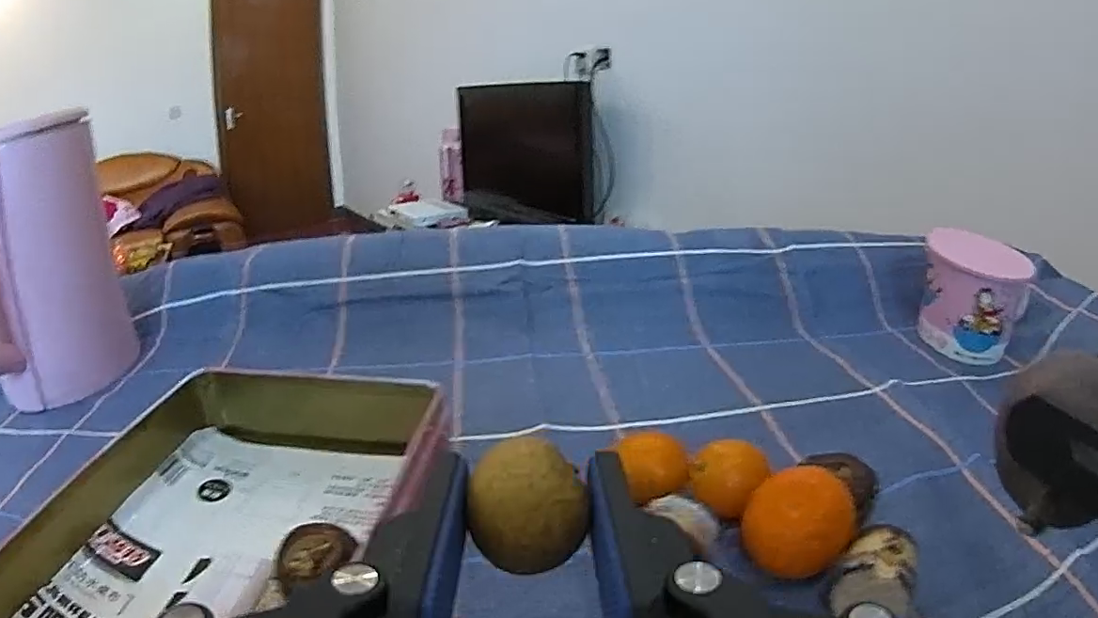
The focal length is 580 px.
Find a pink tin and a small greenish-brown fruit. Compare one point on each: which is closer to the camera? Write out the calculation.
Pink tin: at (978, 281), depth ≈ 33.2 cm
Small greenish-brown fruit: at (529, 502), depth ≈ 10.4 cm
Compare the depths: 10.4 < 33.2
Answer: small greenish-brown fruit
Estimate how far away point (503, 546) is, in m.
0.103
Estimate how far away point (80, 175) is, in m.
0.322
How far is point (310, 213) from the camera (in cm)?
426.4
